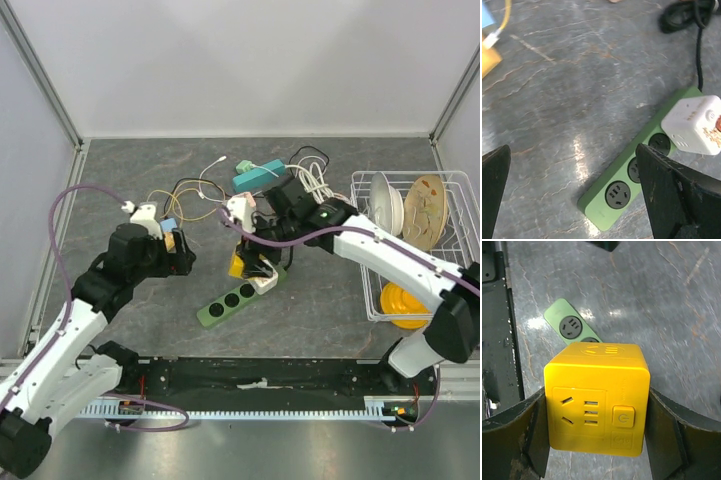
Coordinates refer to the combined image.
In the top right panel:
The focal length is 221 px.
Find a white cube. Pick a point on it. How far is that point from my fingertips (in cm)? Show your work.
Where the fingertips would meet: pixel (572, 149), depth ~ 14.9 cm
White cube: pixel (698, 125), depth ~ 25.1 cm
Forward = object depth - fingertip depth = 25.1 - 14.9 = 10.2 cm
Right of the fingertips ~ 14.4 cm
Down from the fingertips ~ -1.5 cm
Straight-line distance = sqrt(forward**2 + right**2 + down**2) = sqrt(10.2**2 + 14.4**2 + (-1.5)**2) = 17.7 cm
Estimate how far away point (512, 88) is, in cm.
28.1
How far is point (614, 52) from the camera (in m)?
0.324
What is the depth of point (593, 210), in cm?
27.5
